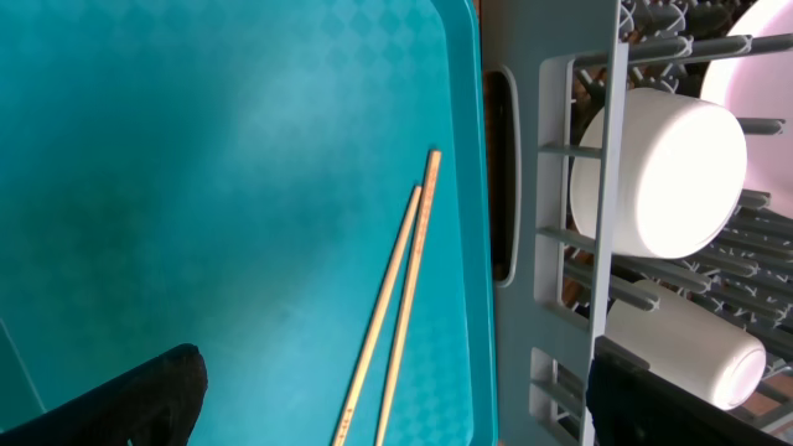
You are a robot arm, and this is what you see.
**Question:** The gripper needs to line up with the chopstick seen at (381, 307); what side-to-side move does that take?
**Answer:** Left by 1.2 centimetres.

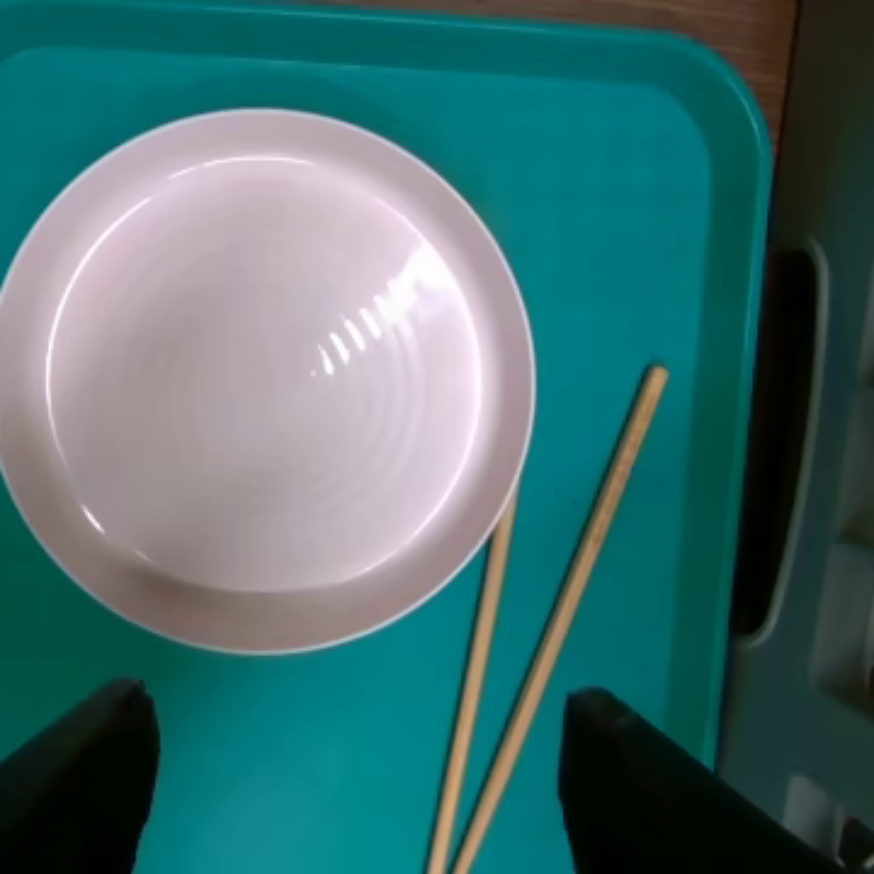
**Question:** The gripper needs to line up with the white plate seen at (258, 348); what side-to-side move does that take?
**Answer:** Left by 3.6 centimetres.

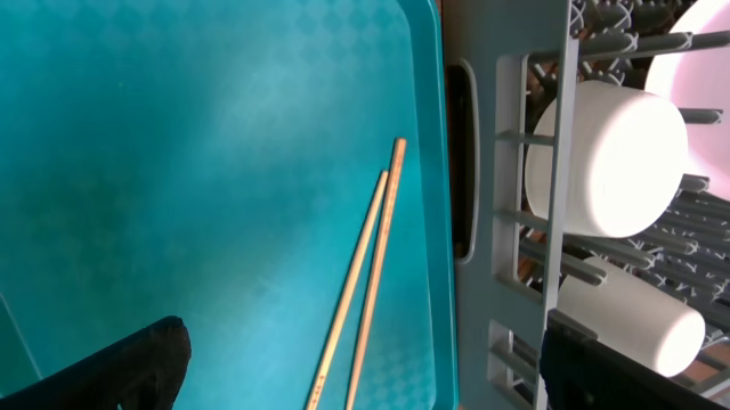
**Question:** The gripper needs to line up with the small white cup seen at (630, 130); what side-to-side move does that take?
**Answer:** Right by 16.5 centimetres.

